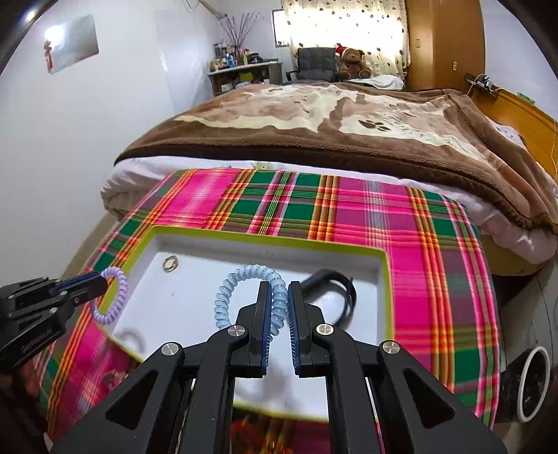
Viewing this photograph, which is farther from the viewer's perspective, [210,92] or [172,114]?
[210,92]

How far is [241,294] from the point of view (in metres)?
0.206

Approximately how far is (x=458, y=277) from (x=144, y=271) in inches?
15.14

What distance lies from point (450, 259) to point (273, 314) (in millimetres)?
227

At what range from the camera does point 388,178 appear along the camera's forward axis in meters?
0.391

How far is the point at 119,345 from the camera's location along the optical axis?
14.0 centimetres

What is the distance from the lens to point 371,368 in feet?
0.193

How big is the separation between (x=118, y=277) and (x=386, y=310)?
0.763 feet

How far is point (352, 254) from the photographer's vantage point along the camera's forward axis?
0.198 meters

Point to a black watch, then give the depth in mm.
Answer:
(335, 283), 203 mm

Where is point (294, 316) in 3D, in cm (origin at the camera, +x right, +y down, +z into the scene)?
(0.7, 3.4, 8.6)

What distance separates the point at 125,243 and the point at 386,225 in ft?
1.257

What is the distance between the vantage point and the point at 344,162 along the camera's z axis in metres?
0.423

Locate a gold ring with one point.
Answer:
[170, 263]

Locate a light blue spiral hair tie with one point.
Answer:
(227, 297)

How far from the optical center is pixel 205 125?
70.1 centimetres

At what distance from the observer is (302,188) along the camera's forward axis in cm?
31.7

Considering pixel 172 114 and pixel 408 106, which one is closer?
pixel 408 106

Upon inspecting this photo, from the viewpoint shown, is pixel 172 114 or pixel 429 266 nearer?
pixel 429 266

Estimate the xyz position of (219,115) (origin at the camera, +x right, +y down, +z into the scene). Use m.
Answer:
(-0.237, -0.493, 0.768)
